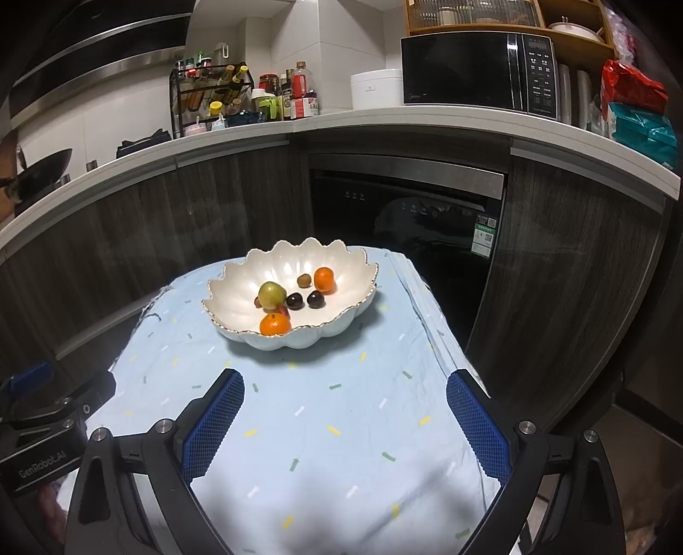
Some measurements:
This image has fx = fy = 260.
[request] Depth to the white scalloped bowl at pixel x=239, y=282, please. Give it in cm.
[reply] It's 47.2 cm away.
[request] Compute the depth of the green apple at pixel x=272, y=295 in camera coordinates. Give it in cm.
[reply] I'd estimate 41.2 cm.
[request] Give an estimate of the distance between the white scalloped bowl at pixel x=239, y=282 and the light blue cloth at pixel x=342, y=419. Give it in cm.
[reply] Best guess: 32.3 cm.
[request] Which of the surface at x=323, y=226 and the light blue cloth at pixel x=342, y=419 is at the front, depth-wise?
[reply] The nearer one is the light blue cloth at pixel x=342, y=419.
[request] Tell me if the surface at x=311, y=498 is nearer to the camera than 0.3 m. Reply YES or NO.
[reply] YES
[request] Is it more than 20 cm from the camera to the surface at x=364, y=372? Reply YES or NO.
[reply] YES
